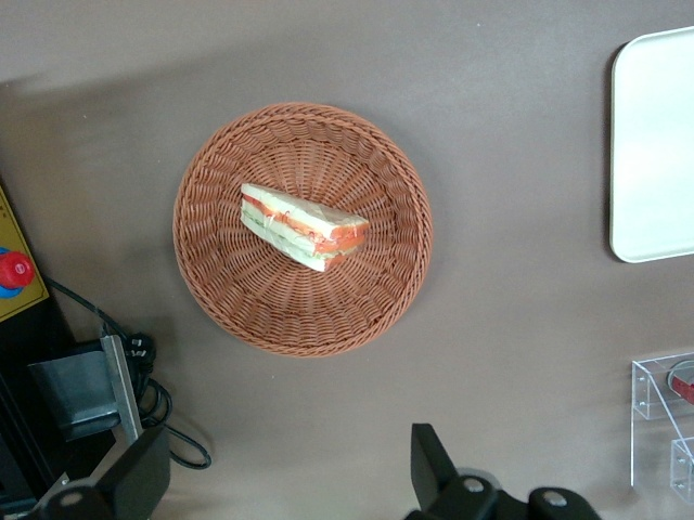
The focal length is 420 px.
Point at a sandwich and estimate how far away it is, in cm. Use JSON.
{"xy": [303, 228], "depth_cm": 43.4}
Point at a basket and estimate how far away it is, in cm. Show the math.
Position in the image: (221, 283)
Opposite edges: (172, 230), (432, 230)
Size in the image = 432 - 172 = 260 px
Physical size ≈ 29.2 cm
Depth = focal length × physical size / size in the image = 420 × 29.2 / 260 = 47.2 cm
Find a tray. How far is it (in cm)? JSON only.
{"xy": [651, 151], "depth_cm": 50.8}
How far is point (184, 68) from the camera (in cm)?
48.0
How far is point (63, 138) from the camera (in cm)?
49.7
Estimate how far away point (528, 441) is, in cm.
61.4
